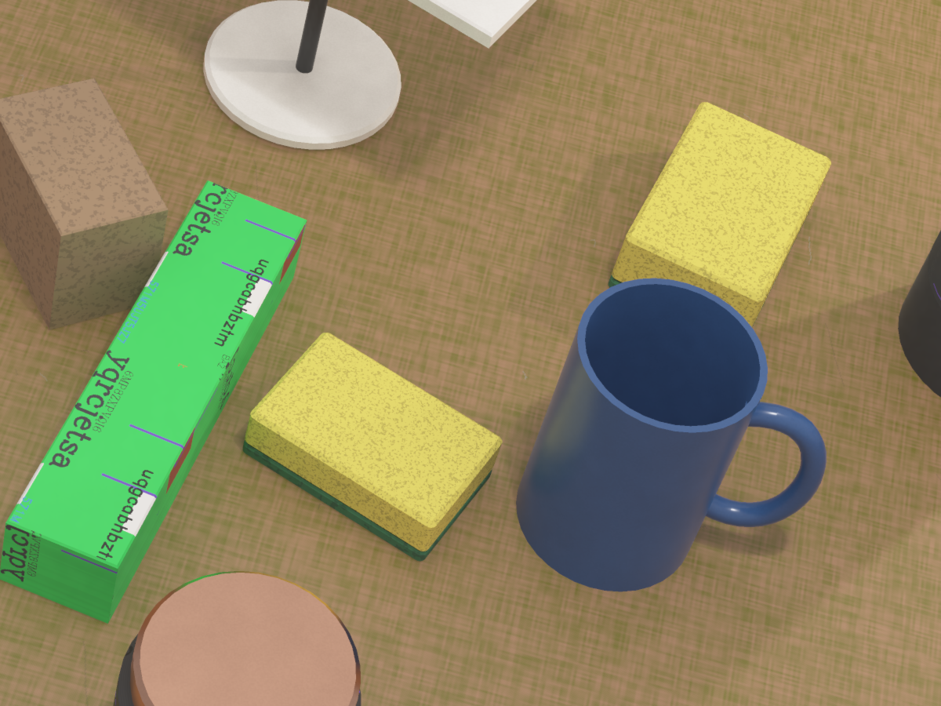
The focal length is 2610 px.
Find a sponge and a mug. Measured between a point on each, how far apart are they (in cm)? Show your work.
Sponge: at (724, 210), depth ≈ 114.5 cm
Mug: at (640, 471), depth ≈ 98.6 cm
Difference across the image ≈ 11.7 cm
Depth difference = 114.5 - 98.6 = 15.9 cm
Total distance = sqrt(difference across the image^2 + depth difference^2) = sqrt(11.7^2 + 15.9^2) = 19.7 cm
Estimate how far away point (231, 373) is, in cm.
104.8
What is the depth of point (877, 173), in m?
1.230
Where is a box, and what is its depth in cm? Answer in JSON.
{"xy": [151, 404], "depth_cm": 100.9}
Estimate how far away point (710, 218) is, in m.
1.140
